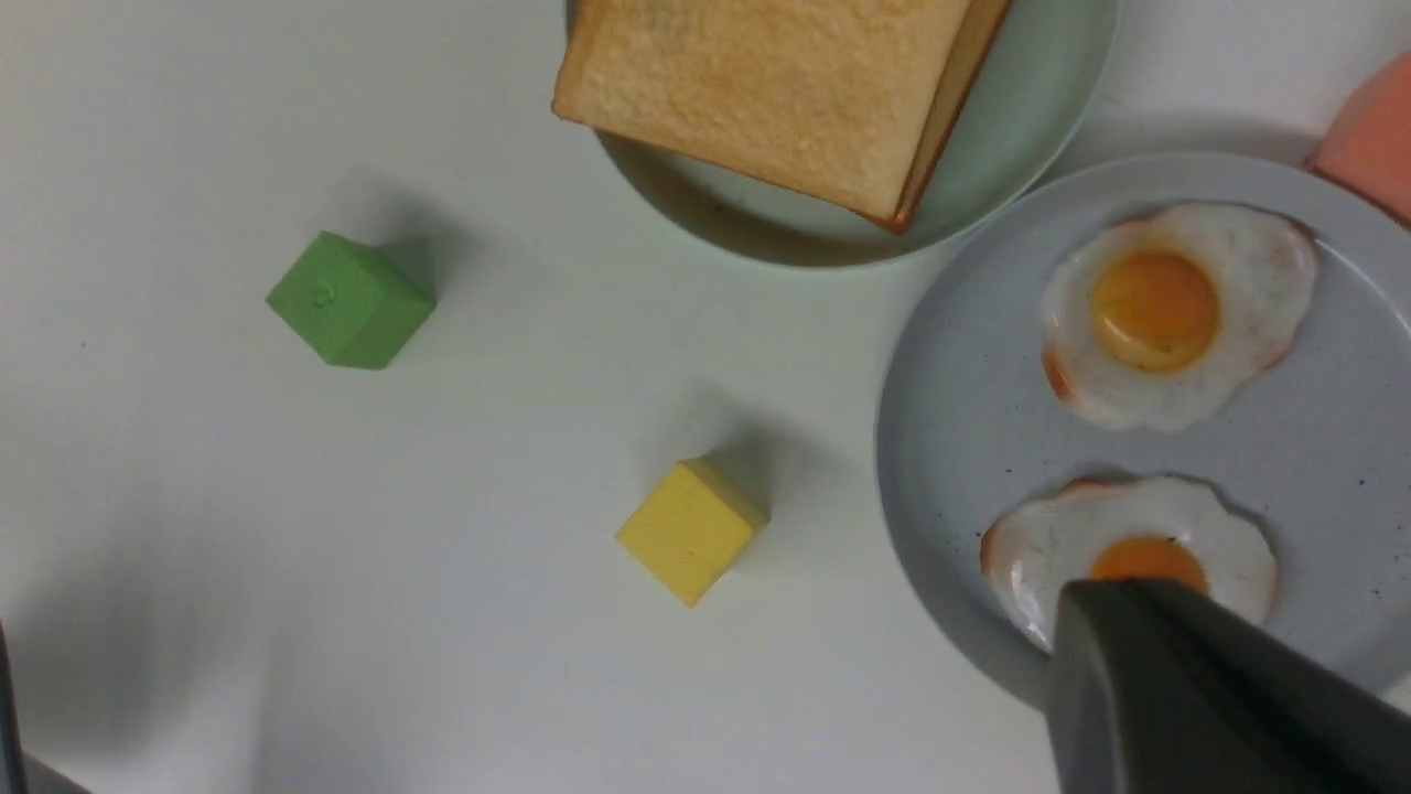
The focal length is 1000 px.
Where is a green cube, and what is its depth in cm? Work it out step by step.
Position in the image: (345, 299)
Endpoints: (299, 259), (400, 348)
Size in pixels = √((400 − 299)² + (348 − 259)²) = 135 px
Actual size ≈ 4.6 cm
Depth = focal length × actual size ÷ size in pixels = 1000 × 4.6 ÷ 135 = 34.1 cm
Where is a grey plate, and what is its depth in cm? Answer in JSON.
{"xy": [1301, 453], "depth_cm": 32.5}
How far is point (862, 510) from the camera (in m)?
0.35
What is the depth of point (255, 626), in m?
0.39
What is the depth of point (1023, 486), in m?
0.34
